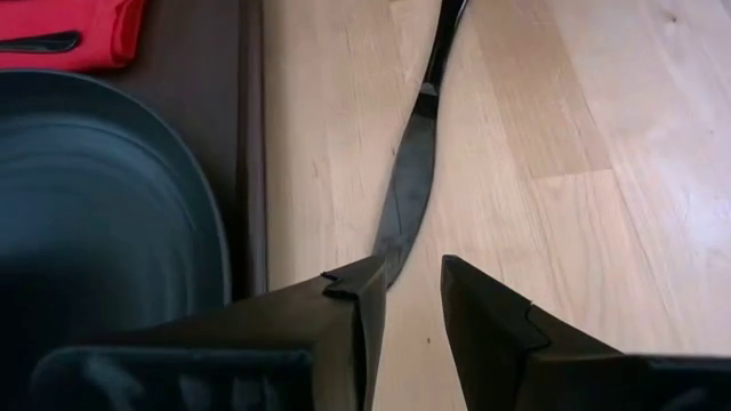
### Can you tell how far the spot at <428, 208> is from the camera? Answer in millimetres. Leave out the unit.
180

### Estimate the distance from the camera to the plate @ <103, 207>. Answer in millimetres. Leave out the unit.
174

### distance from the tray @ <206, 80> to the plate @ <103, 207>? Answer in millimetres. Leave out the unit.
87

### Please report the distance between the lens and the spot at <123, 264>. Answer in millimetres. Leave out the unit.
164

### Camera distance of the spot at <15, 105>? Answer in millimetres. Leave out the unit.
186

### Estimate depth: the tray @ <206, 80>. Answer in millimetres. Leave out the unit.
209

